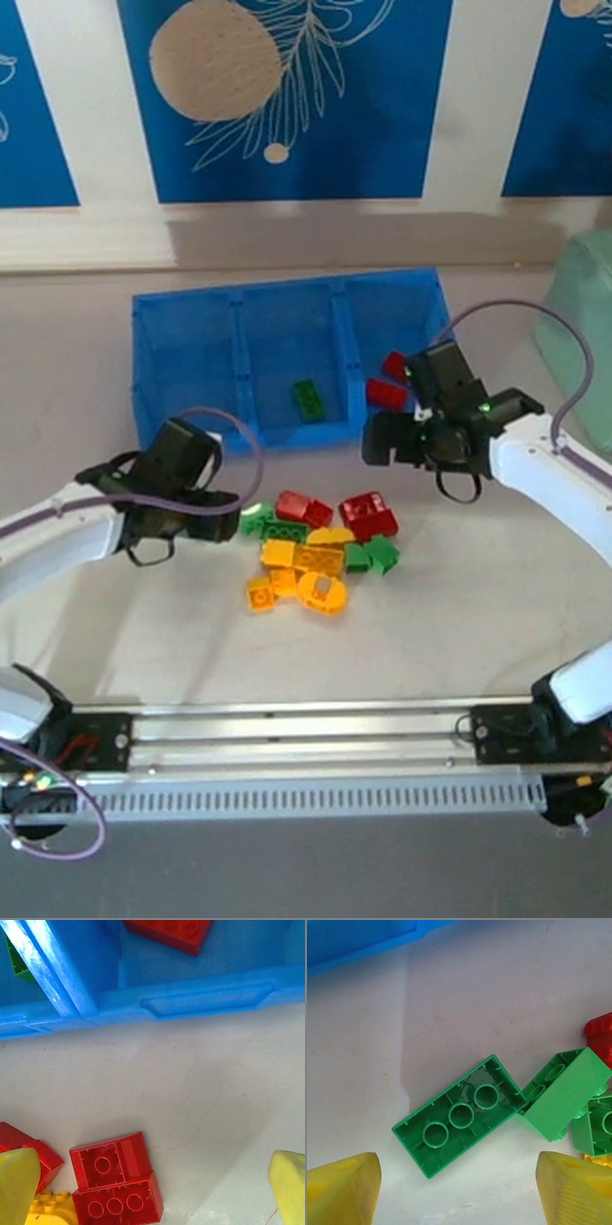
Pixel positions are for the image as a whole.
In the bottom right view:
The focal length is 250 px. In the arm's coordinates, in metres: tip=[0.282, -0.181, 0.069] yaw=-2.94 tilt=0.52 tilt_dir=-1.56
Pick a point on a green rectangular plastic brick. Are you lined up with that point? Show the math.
Green rectangular plastic brick: pixel (460, 1117)
Going straight down, the gripper lands at: (450, 1144)
Gap right in the picture ≈ 0.005 m
Gap up in the picture ≈ 0.014 m
Picture right, in the arm's axes = (cos(yaw), sin(yaw)) = (cos(-2.94), sin(-2.94)) = (-0.980, -0.200)
Picture up, in the arm's axes = (-sin(yaw), cos(yaw)) = (0.200, -0.980)
Move = gap right × picture right + gap up × picture up = 0.005 × (-0.980, -0.200) + 0.014 × (0.200, -0.980) = (-0.002, -0.015) m
New position = tip + move = (0.282, -0.181) + (-0.002, -0.015) = (0.280, -0.196) m
Length of the move = √((-0.002)² + (-0.015)²) = 0.015 m
Lined up (within 0.02 m)? 0.015 < 0.02, so yes
